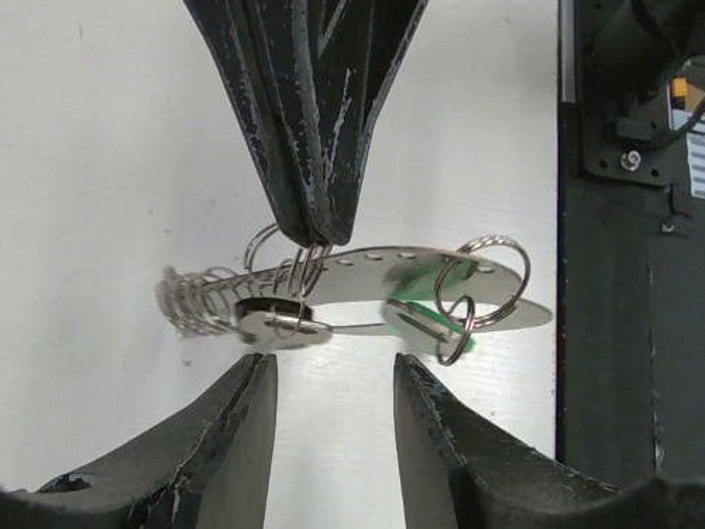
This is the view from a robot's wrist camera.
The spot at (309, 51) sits 11.4 cm from the camera.
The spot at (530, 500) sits 6.5 cm from the camera.
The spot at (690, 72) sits 49.8 cm from the camera.
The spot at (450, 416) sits 10.1 cm from the camera.
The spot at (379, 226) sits 41.2 cm from the camera.
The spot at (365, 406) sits 37.2 cm from the camera.
